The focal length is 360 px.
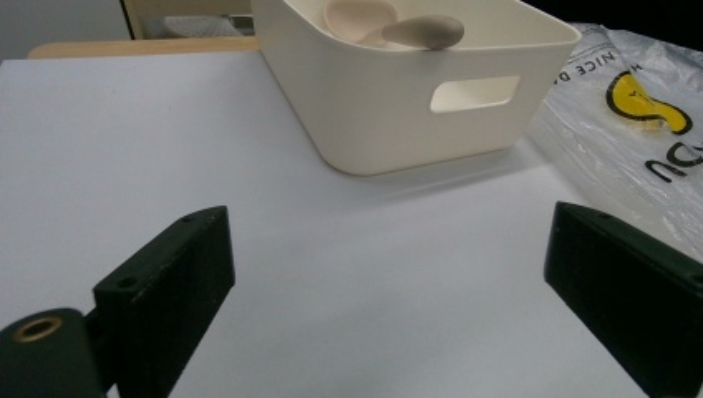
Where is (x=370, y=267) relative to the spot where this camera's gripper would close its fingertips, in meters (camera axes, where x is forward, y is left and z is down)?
(0.088, -0.001, 0.032)

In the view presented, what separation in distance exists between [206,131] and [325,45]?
12.8 centimetres

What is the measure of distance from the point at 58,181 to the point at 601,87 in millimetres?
518

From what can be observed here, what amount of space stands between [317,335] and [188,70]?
0.949 ft

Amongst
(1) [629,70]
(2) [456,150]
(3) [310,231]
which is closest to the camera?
(3) [310,231]

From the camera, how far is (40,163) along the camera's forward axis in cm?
22.9

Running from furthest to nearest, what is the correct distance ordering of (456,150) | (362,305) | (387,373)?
(456,150)
(362,305)
(387,373)

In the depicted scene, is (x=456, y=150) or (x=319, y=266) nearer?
(x=319, y=266)

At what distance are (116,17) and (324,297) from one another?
135.6cm

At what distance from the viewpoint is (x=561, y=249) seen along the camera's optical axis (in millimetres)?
94

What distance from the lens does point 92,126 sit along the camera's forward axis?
0.859 feet

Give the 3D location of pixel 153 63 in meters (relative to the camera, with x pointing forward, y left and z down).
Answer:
(0.343, 0.189, -0.130)

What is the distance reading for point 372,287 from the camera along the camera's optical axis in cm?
19.1

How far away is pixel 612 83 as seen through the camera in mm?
408

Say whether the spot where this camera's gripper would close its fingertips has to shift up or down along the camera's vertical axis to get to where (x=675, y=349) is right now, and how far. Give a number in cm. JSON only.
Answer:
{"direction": "down", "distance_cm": 2.1}

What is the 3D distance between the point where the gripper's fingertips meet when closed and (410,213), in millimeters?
126

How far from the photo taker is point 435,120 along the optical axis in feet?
0.767

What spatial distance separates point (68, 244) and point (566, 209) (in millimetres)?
228

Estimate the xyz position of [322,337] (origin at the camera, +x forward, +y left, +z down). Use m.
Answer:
(0.168, 0.013, 0.065)

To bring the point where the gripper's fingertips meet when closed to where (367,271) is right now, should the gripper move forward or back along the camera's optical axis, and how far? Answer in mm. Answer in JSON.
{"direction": "forward", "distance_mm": 86}

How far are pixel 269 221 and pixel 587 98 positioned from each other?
384mm

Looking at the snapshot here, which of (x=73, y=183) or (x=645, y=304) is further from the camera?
(x=73, y=183)

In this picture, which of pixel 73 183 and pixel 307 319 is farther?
pixel 73 183

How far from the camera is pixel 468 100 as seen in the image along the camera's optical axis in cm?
35.6

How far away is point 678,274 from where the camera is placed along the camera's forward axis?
6.6cm

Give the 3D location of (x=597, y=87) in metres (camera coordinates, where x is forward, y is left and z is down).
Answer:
(0.409, -0.285, -0.128)

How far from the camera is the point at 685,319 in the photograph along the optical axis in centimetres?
6.3
